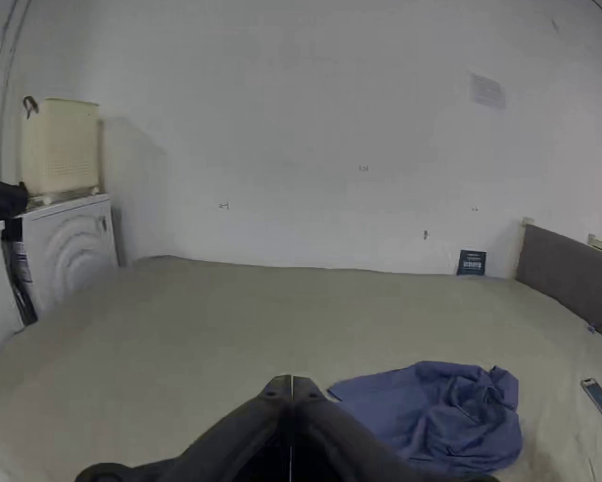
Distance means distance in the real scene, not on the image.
Straight-line distance, the spot at pixel (201, 102) to the spot at pixel (515, 348): 1.561 metres.
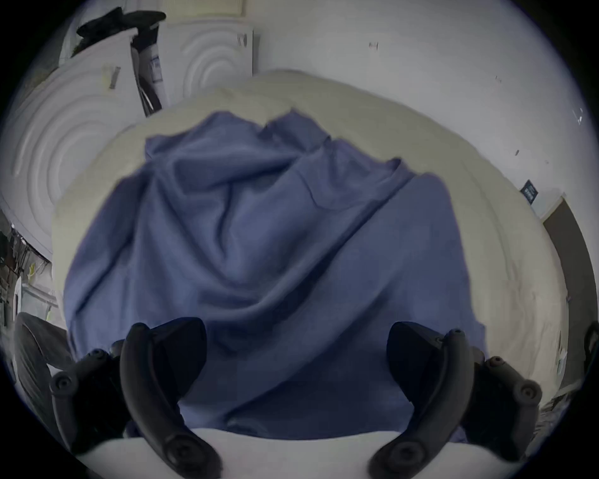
Straight-line distance, the spot at pixel (363, 321) to the spot at pixel (382, 194): 0.134 metres.
